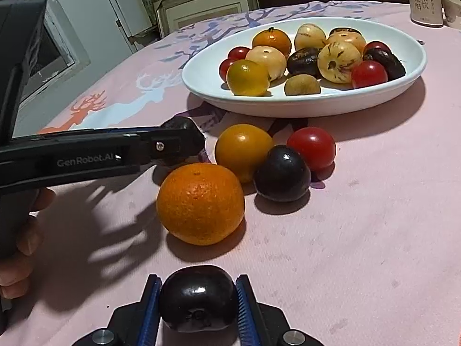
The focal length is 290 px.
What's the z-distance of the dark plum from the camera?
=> 14.9 cm.
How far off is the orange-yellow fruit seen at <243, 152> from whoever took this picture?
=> 16.7 cm.
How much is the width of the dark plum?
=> 2.9 cm.
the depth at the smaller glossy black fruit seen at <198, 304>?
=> 10.7 cm.
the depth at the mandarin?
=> 13.7 cm.
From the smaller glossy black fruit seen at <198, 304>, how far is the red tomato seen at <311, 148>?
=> 11.1 cm.
